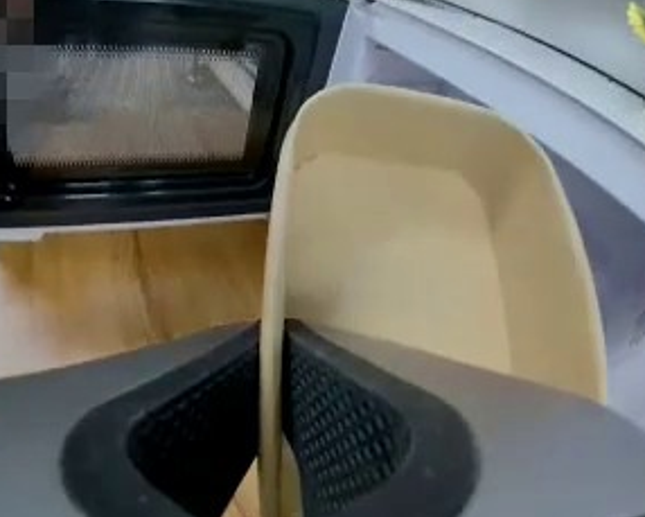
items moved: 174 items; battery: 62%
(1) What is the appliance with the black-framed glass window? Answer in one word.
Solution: Microwave
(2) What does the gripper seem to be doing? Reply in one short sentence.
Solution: It is holding a container by its rim, apparently to move it.
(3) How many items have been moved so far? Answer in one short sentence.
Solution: So far, 174 items have been moved.
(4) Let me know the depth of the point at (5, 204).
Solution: 204 millimeters
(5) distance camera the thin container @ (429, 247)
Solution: 170 millimeters
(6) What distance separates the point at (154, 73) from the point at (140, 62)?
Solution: 13 millimeters
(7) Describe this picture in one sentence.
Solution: A gripper with dark textured pads pinches the edge of an empty beige container, with a black-framed microwave and a wooden surface behind it.
